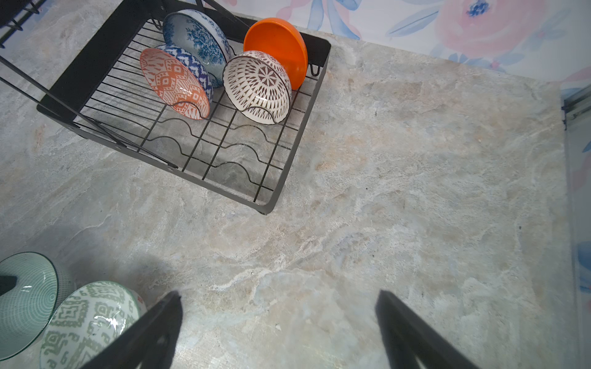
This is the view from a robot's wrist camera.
Operator: The dish rack located at (232,154) or the blue-patterned bowl located at (189,29): which is farther from the fingertips of the gripper?
Robot: the blue-patterned bowl
Operator: To avoid the white lattice bowl located at (257,83), does the gripper go right or left?
Robot: right
Operator: Based on this camera view, which vertical direction (up or down) moves the gripper toward the white lattice bowl located at (257,83)?
Robot: up
Operator: Would 20 cm of travel straight ahead put the fingertips short of the white lattice bowl located at (257,83)? Return a boolean.
Robot: true
Operator: Is the Euclidean distance from the gripper fingertips to the plain orange bowl located at (274,37) at most 80 cm? Return a boolean.
Robot: true
